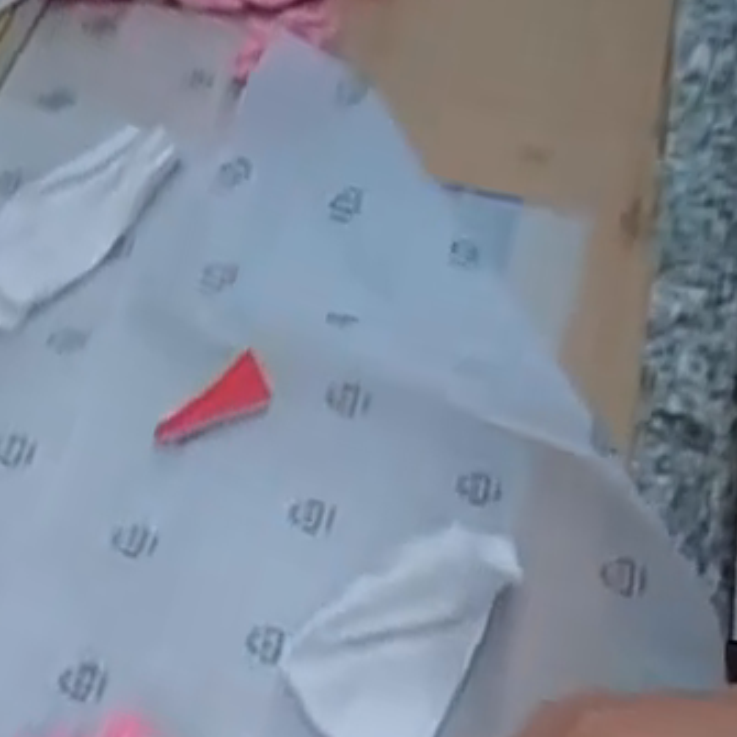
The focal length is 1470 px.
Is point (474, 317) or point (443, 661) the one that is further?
point (474, 317)

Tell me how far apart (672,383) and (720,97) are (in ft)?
0.419

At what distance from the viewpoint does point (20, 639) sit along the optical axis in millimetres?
370

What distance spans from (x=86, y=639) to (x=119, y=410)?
67 mm

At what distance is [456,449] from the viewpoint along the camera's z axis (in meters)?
0.392

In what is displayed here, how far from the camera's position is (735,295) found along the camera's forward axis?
449mm

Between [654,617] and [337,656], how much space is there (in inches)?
3.29

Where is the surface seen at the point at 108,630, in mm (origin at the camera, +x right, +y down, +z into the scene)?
(-64, 64, 369)

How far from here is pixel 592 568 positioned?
379 millimetres

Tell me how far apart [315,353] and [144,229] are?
3.02 inches

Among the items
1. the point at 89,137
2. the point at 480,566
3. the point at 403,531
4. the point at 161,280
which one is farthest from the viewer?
the point at 89,137

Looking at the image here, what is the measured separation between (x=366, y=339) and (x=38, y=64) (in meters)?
0.173

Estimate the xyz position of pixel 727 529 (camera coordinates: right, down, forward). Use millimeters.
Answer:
(97, 43, 398)

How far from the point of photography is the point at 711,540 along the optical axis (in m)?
0.396

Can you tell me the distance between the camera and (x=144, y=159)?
460 millimetres

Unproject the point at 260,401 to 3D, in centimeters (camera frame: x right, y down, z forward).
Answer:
(-3.0, 0.9, 40.6)

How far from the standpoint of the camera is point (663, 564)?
1.243ft

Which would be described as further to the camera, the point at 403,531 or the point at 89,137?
the point at 89,137

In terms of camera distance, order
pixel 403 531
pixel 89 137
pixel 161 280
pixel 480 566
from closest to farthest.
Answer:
pixel 480 566 → pixel 403 531 → pixel 161 280 → pixel 89 137

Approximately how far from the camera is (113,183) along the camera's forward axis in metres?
0.459

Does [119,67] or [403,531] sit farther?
[119,67]

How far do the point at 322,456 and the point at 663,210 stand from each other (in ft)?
0.496

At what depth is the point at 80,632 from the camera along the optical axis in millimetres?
369
